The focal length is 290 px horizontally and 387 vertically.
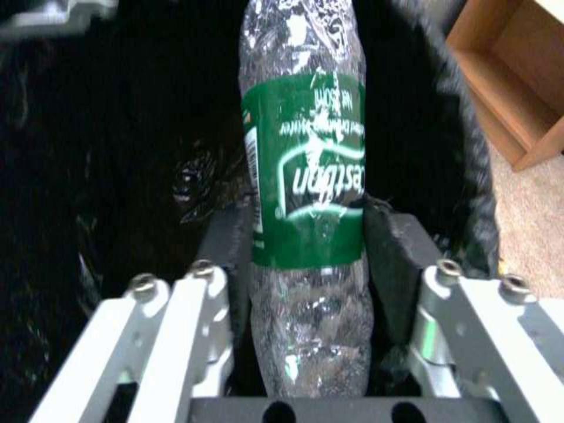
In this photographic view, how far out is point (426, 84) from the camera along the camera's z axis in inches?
5.92

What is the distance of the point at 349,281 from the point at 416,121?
8.9 cm

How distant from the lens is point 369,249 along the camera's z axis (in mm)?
119

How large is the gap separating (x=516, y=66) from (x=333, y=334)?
136.0 cm

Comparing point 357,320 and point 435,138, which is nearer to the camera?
point 357,320

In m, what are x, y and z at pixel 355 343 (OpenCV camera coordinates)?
(0.030, 0.041, 0.118)

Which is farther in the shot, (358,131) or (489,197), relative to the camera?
(489,197)

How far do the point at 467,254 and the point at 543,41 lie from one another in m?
1.27

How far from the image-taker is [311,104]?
107mm

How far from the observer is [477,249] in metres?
0.14

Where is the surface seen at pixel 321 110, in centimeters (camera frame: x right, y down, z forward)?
(1.4, -2.9, 10.7)

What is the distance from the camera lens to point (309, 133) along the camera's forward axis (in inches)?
4.21

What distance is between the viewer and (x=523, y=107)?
3.146 ft

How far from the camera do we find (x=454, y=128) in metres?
0.14

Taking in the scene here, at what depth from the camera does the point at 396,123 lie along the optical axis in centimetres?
17.3

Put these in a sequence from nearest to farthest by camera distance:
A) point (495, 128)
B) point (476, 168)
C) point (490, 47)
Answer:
point (476, 168) < point (495, 128) < point (490, 47)

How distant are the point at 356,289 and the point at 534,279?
80.7 cm
